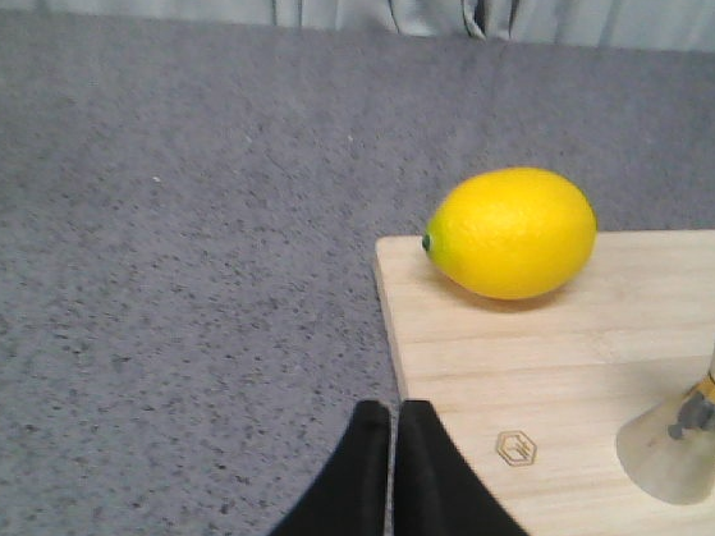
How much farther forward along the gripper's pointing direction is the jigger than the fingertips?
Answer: 111 millimetres
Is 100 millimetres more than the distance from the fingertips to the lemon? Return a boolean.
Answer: False
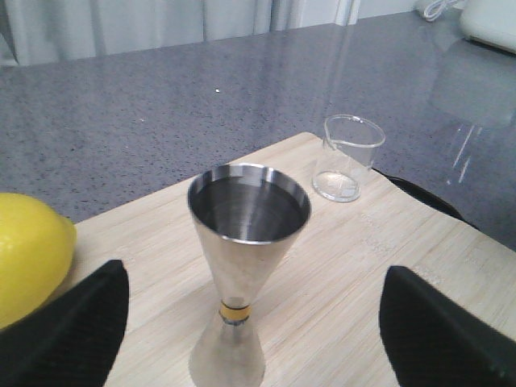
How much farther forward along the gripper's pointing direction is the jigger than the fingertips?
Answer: 48 millimetres
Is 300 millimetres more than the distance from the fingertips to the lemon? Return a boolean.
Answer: True
